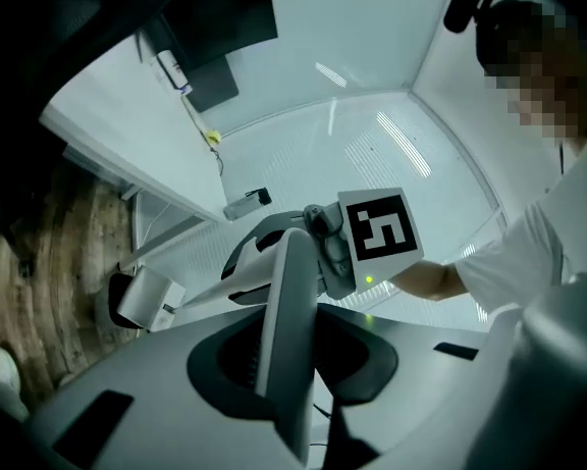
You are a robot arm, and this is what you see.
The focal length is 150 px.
Prompt: For this image, is the surface at (248, 189) less than 100 centimeters away from the camera?
Response: Yep.

Prompt: At what distance from the camera does the surface at (236, 136) appear?
Response: 81.4 centimeters, roughly.

Prompt: If you stretched a string from the surface at (236, 136) straight to the surface at (373, 244), how long would it be?
Response: Best guess: 101.7 centimeters.

Prompt: Would the surface at (202, 204) be more than 100 centimeters from the camera in this shot?
Response: Nope.

Prompt: Where along the depth axis is the surface at (373, 244), counting from the camera?
Response: 12.2 centimeters, roughly.

Prompt: Find the distance between the surface at (357, 137) and the camera.
Response: I'd say 74.6 centimeters.

Prompt: In this picture, how far from the camera is the surface at (234, 197)?
Response: Depth: 73.2 centimeters.

